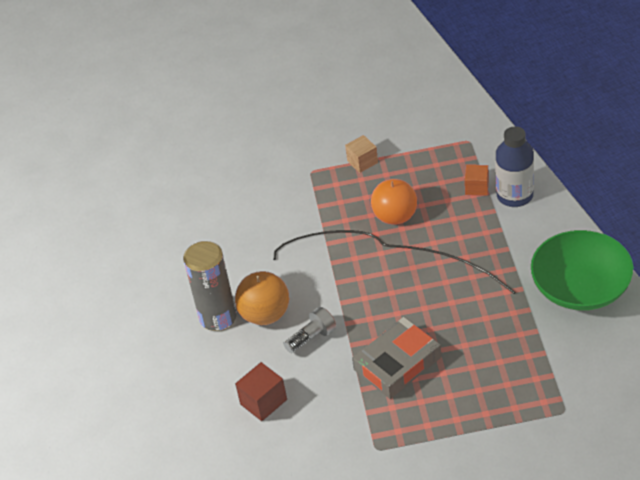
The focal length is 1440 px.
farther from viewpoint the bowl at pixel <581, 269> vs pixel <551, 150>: pixel <551, 150>
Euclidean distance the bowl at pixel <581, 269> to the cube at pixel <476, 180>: 0.21 metres
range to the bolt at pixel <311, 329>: 1.93 metres
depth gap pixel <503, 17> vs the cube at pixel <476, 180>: 1.46 metres
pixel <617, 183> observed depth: 3.13 metres
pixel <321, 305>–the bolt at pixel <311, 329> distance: 0.07 metres
